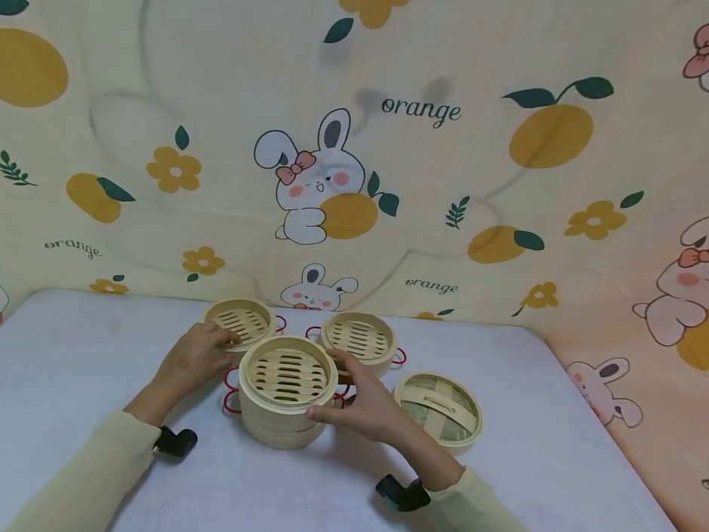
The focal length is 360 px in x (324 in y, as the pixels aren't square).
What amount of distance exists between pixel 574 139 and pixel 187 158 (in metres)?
0.482

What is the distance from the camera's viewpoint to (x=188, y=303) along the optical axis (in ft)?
2.199

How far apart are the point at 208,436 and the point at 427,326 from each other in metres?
0.457

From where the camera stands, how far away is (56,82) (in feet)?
1.223

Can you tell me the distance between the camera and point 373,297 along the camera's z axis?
70.4cm

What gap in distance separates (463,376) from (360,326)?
7.50 inches

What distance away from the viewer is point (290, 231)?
552 mm

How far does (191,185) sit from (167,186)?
0.033 meters

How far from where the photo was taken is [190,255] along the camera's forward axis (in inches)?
22.68

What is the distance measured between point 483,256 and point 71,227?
0.666m

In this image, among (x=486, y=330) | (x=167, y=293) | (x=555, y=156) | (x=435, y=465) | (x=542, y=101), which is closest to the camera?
(x=435, y=465)

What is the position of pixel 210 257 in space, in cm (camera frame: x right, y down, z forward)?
(-24.2, -1.7, 58.3)

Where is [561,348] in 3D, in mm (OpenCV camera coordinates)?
(382, 171, 734)

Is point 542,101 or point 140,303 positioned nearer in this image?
point 542,101

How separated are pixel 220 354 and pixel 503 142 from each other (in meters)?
0.501

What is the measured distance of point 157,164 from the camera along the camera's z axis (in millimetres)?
439

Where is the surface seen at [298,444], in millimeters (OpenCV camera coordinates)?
(-76, 264, 476)

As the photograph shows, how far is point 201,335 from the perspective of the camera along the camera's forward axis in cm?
48.6

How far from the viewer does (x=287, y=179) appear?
1.568ft

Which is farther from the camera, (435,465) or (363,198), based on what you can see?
(363,198)

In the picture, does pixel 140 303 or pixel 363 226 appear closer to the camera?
pixel 363 226

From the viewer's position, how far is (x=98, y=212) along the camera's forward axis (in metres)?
0.496

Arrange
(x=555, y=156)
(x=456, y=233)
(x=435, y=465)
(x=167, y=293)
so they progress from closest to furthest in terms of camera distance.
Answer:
(x=435, y=465), (x=555, y=156), (x=456, y=233), (x=167, y=293)
